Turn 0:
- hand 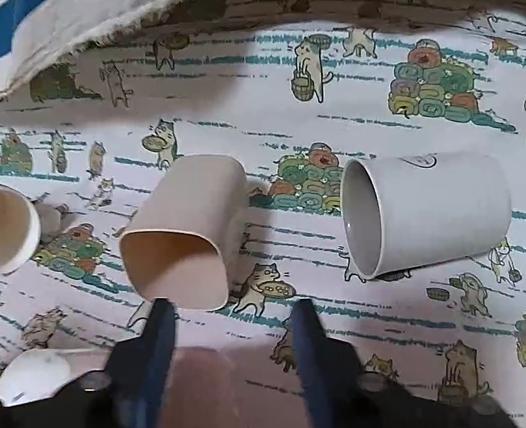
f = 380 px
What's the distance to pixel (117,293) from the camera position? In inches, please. 10.3 in
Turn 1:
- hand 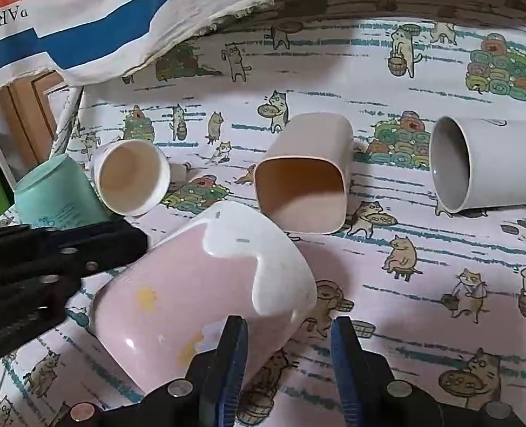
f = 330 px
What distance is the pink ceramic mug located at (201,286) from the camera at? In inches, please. 5.1 in
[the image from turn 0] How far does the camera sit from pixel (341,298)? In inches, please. 9.7 in
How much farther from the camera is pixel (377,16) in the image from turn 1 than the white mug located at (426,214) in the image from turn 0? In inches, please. 2.7 in
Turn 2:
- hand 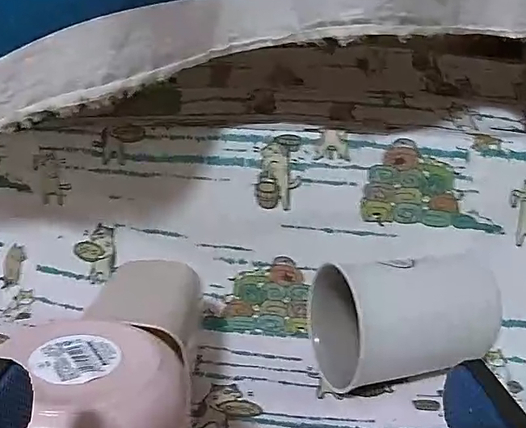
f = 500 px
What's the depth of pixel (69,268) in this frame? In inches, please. 15.8 in
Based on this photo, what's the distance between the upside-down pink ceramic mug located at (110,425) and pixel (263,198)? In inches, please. 9.7 in
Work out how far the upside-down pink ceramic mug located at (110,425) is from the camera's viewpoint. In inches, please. 5.4 in
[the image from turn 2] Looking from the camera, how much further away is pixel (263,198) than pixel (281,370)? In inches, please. 1.9 in
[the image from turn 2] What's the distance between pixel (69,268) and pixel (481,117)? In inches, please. 15.1 in
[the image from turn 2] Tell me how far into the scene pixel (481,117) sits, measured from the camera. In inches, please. 16.0 in
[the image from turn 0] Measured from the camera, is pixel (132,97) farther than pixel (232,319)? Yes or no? yes
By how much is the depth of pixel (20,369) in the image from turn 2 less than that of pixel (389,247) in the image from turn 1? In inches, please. 5.2 in
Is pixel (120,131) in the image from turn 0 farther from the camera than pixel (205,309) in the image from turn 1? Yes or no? yes
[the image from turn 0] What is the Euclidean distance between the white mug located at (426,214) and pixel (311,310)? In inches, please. 5.2 in
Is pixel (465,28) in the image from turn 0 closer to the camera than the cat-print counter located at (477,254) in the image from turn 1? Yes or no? no
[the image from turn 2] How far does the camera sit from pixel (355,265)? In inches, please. 11.3 in
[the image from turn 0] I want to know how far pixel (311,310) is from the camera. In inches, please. 4.5 in
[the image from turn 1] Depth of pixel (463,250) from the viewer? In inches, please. 8.3 in
